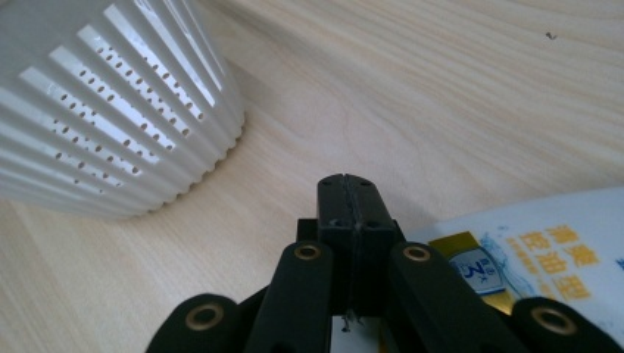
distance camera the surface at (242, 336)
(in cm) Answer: 6 cm, roughly.
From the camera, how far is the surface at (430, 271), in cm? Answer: 7 cm.
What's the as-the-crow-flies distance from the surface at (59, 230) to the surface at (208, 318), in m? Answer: About 0.14 m apart.
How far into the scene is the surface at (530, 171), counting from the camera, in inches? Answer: It's about 5 in away.
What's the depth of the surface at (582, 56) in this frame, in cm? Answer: It's 14 cm away.
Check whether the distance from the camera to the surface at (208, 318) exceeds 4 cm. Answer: yes
